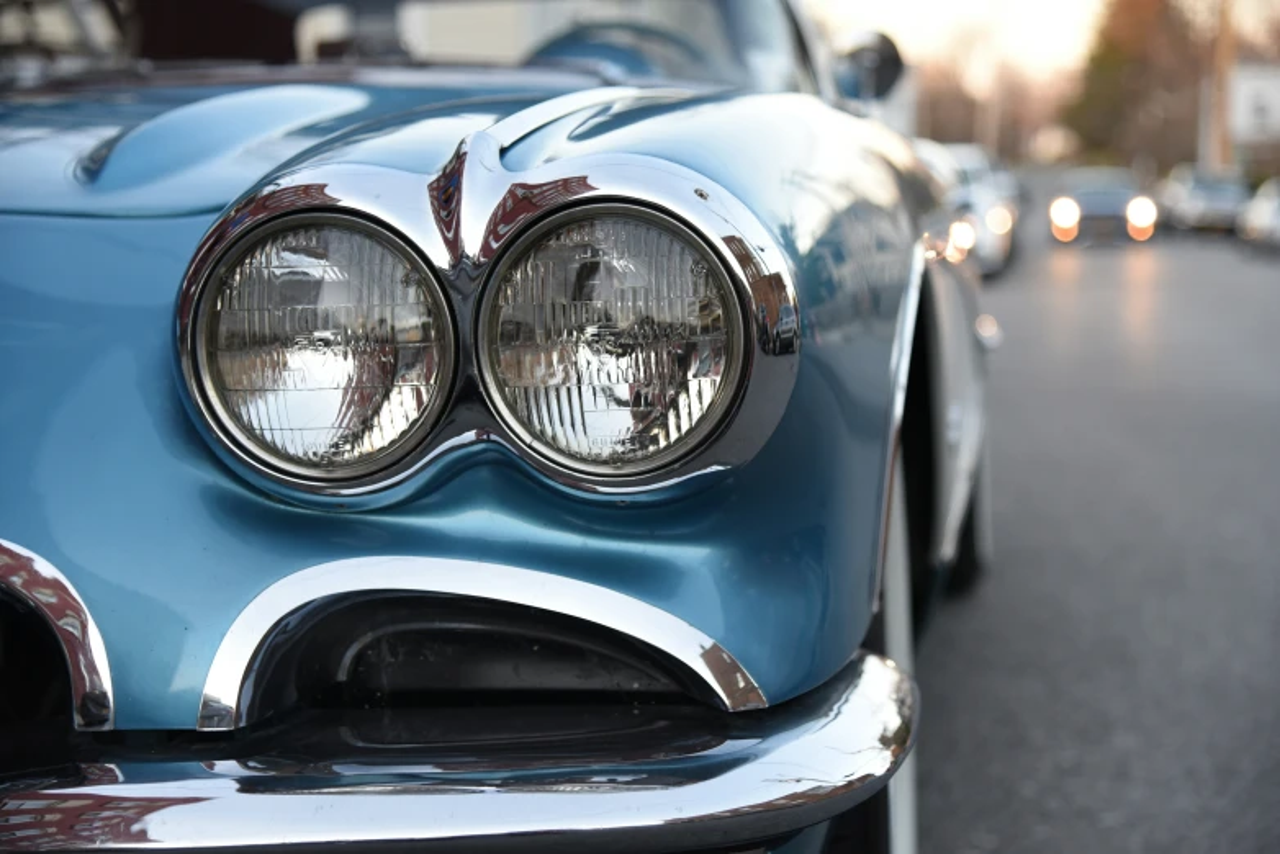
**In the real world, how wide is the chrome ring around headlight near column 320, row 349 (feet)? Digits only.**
0.5

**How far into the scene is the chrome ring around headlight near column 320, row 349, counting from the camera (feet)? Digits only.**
4.1

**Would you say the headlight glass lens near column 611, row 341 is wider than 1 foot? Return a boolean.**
false

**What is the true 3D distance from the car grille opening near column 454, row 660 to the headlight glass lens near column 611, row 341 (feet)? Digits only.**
0.7

